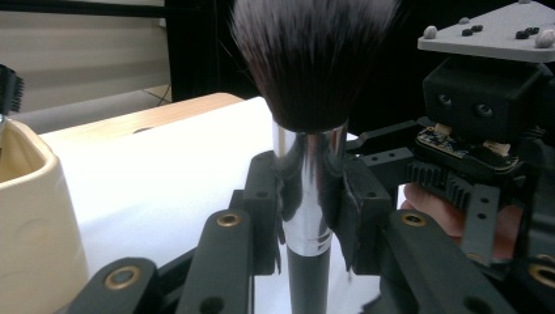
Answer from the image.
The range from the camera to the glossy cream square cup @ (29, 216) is 14.1 cm.
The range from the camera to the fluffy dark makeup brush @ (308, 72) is 6.5 cm.
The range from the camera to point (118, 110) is 167.2 cm.
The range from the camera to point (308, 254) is 9.6 cm.
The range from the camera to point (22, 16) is 107.7 cm.
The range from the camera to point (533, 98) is 12.5 cm.
